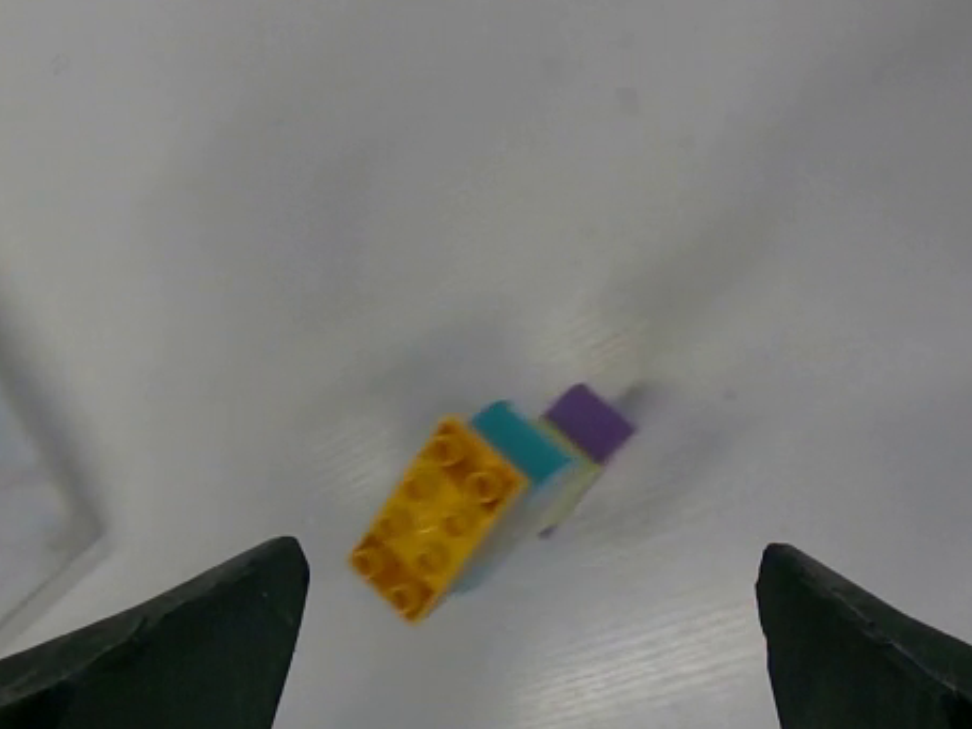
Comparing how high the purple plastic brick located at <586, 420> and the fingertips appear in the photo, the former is higher.
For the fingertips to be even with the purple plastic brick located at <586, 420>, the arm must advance 14.9 cm.
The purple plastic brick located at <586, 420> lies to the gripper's right.
